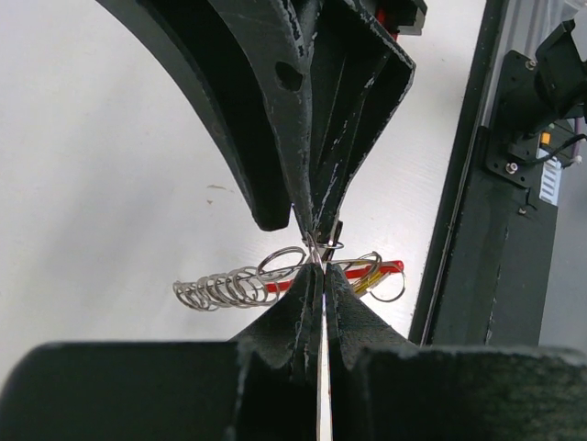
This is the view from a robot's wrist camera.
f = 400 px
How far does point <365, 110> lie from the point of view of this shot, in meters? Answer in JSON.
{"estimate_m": 0.152}
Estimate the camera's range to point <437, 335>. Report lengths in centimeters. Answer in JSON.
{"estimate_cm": 40.7}
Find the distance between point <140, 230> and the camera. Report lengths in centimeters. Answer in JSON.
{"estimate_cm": 37.5}
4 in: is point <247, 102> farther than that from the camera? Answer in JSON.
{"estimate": true}
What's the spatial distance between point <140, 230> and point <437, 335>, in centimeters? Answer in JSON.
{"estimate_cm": 31.1}
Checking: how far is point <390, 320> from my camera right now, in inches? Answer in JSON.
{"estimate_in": 15.7}
